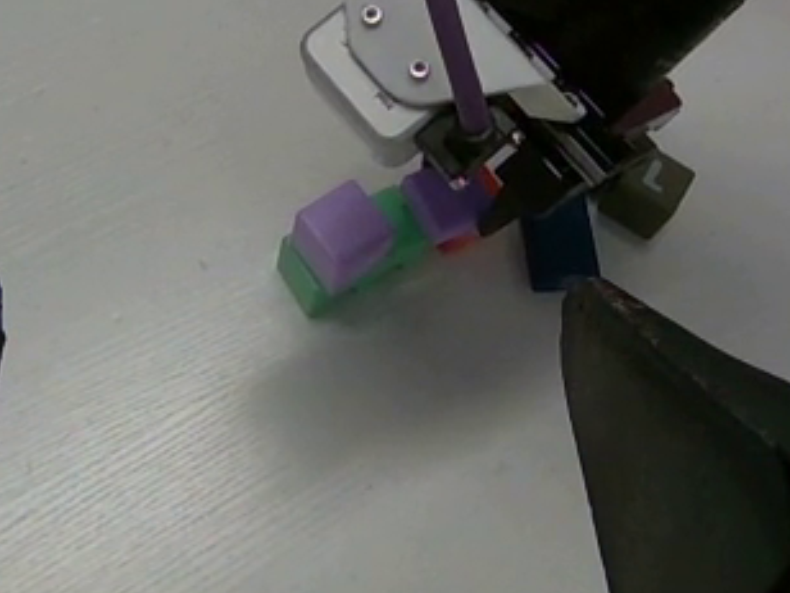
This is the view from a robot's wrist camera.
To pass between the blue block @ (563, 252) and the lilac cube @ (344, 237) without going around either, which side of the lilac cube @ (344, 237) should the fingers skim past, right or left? right
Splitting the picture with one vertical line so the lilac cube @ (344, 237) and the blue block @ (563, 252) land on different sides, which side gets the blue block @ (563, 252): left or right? right
